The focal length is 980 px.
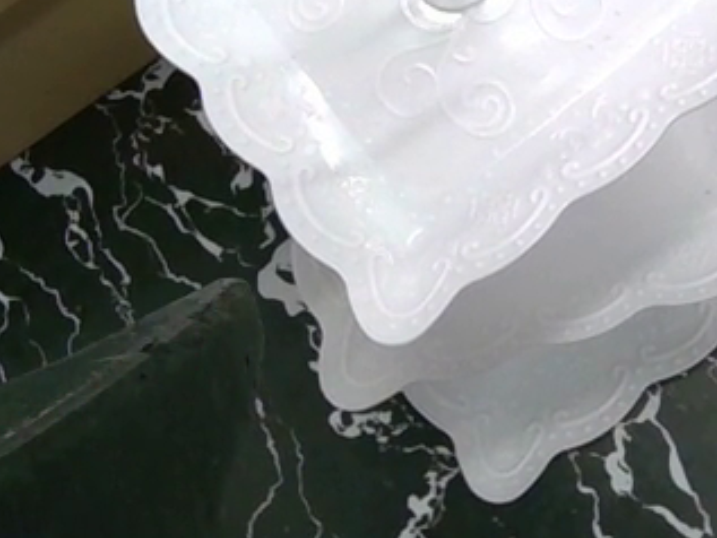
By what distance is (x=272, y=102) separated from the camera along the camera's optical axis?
259mm

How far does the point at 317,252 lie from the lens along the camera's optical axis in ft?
0.80

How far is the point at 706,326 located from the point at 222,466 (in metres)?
0.35

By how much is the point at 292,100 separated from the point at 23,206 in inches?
13.77

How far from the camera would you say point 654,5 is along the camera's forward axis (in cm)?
23.2

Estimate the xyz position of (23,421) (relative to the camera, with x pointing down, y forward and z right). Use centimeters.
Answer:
(1.4, 9.9, -3.0)

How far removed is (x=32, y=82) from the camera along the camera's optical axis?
1.634 feet

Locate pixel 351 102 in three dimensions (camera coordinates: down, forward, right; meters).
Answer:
(-0.043, 0.254, -0.001)

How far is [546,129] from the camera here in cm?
23.7

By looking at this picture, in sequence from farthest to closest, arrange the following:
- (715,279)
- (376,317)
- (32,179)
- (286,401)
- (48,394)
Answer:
(32,179) → (286,401) → (715,279) → (376,317) → (48,394)

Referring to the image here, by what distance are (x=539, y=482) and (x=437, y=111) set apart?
28.2 cm

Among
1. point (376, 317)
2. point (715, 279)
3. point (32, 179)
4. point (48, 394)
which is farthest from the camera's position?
point (32, 179)

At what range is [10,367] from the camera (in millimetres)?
561

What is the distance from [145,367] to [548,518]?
395 millimetres

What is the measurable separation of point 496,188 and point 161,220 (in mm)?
338

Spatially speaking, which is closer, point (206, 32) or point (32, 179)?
point (206, 32)

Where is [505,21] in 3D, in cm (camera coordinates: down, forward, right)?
(-6.4, 24.6, 3.8)

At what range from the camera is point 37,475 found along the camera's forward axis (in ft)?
0.32

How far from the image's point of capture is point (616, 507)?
1.541 ft

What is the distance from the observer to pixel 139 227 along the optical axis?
55.1cm

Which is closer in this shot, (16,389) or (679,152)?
(16,389)

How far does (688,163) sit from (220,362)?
9.91 inches
